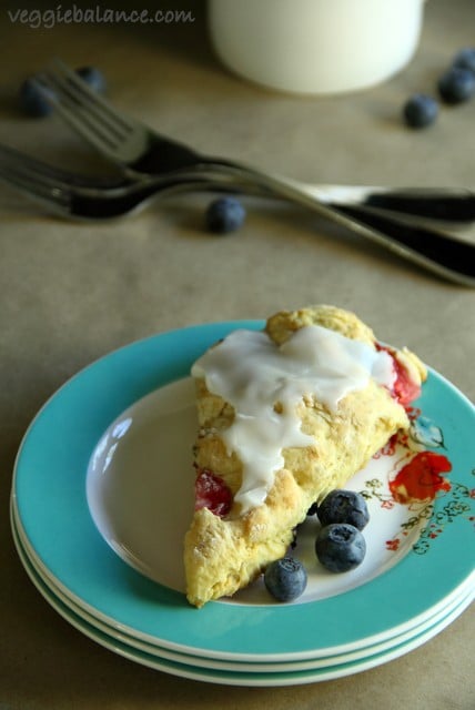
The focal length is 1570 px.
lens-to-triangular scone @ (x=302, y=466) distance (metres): 0.459
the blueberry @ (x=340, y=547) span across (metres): 0.014
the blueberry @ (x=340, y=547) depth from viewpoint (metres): 0.441
